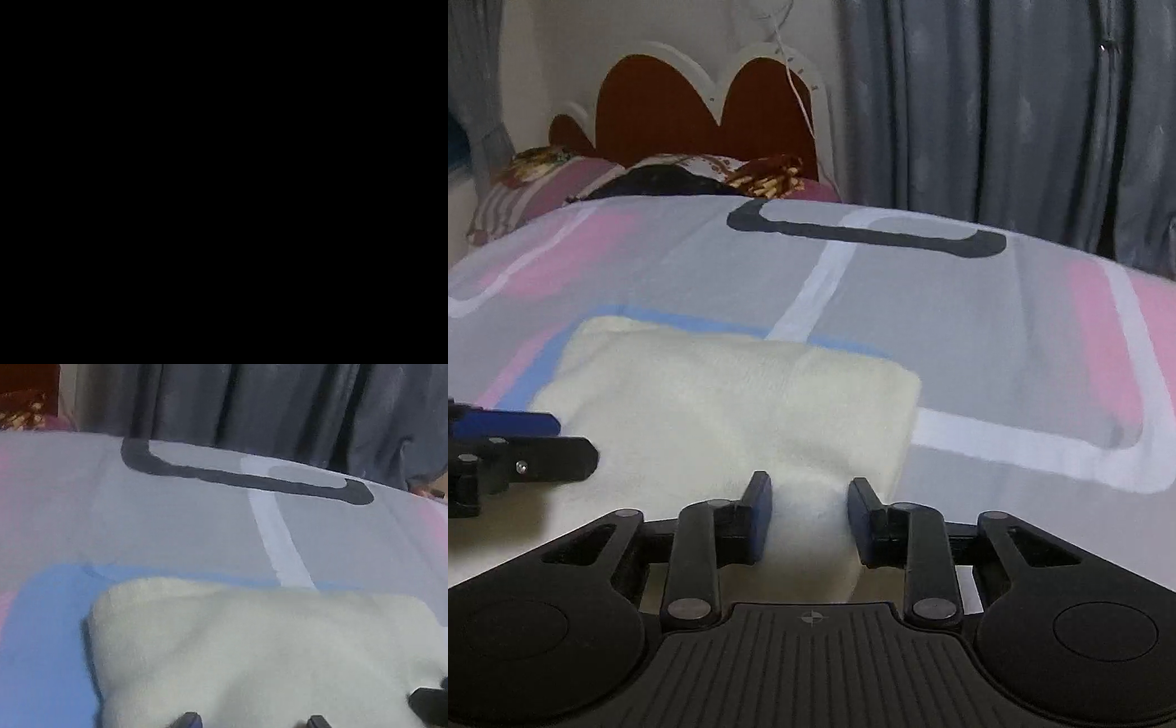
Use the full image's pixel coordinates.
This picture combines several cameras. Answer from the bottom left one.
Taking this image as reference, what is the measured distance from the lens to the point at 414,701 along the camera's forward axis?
0.543 ft

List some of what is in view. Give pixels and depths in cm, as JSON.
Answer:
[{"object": "folded cream cloth", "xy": [261, 653], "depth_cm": 16.4}]

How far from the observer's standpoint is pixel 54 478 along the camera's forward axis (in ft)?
1.017

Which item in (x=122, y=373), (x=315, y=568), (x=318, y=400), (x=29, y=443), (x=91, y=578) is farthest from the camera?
(x=318, y=400)

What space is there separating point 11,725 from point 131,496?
19.5cm

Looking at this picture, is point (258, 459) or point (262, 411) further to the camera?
point (262, 411)

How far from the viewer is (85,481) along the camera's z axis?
0.314m

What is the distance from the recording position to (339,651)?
0.567 ft

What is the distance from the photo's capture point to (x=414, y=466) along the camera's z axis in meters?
1.231

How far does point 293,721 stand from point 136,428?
46.07 inches

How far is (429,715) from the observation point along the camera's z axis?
160mm

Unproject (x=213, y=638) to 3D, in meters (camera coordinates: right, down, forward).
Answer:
(-0.004, 0.038, 0.166)

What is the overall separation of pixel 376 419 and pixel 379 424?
21 mm

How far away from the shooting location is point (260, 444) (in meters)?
1.277

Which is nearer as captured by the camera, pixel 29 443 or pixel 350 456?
pixel 29 443

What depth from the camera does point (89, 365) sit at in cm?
109.6

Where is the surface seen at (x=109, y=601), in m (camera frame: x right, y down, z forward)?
(-0.052, 0.024, 0.182)

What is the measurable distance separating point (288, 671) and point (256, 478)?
0.799 feet
